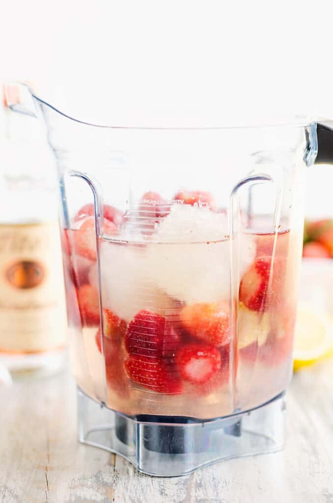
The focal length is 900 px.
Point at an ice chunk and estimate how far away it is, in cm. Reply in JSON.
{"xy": [194, 255], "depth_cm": 53.9}
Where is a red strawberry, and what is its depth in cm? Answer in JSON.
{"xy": [153, 374], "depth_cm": 55.4}
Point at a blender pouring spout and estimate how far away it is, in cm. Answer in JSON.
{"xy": [20, 98], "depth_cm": 59.6}
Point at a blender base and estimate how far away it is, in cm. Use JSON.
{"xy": [180, 436], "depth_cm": 56.9}
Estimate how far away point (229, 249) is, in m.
0.55
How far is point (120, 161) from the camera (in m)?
0.55
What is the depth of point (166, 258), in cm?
53.9
